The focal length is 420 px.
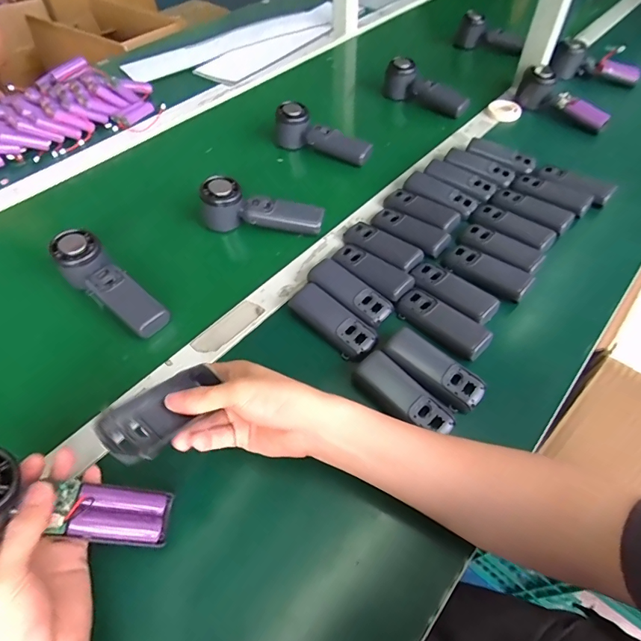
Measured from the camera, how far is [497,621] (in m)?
0.442

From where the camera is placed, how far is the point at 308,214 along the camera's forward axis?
558 mm

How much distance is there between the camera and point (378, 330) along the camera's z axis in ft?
1.526

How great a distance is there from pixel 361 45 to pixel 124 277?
1.595 meters

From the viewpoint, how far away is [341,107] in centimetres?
107.6

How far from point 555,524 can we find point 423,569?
0.129 m

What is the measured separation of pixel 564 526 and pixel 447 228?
1.210 ft

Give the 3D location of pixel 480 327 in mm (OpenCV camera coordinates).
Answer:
(171, 8, 454)

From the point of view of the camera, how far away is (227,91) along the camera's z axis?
831mm

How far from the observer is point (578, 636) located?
0.422 m

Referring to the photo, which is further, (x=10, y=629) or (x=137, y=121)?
(x=137, y=121)

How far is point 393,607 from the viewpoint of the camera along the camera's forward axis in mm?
367

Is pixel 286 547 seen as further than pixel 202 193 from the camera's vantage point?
No

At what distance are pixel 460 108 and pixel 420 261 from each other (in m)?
0.365

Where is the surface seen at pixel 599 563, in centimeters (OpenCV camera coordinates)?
(18.9, 16.5, 28.8)

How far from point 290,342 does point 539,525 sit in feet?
0.938

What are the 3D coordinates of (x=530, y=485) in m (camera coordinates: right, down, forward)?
(0.152, 0.119, 0.307)

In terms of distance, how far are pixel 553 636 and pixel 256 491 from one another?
0.337 meters

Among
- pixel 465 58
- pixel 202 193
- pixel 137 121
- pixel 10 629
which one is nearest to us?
pixel 10 629

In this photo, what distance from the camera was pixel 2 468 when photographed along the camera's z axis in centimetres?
30.3

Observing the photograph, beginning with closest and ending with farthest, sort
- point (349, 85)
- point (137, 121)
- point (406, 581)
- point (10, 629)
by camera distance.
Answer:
point (10, 629) → point (406, 581) → point (137, 121) → point (349, 85)

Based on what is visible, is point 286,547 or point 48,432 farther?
point 48,432

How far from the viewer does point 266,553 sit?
15.06 inches
